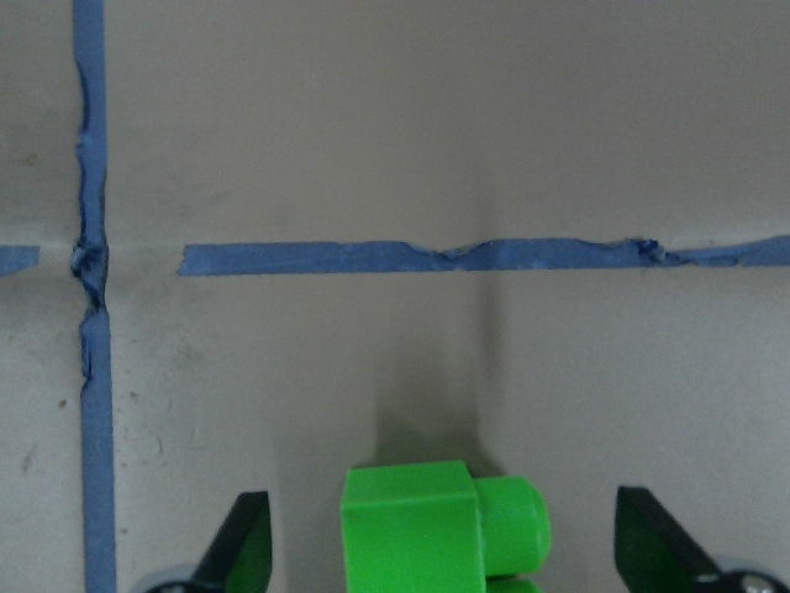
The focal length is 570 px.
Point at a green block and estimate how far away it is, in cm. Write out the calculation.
Pixel: (426, 528)
Endpoints: (343, 527), (549, 527)
Apparent span = 549 - 343 = 206 px
Physical span ≈ 5.8 cm
Distance from the camera = focal length * physical span / apparent span = 570 * 5.8 / 206 = 16.0 cm
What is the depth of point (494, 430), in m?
0.187
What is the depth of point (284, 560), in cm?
18.7
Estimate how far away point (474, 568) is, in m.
0.154
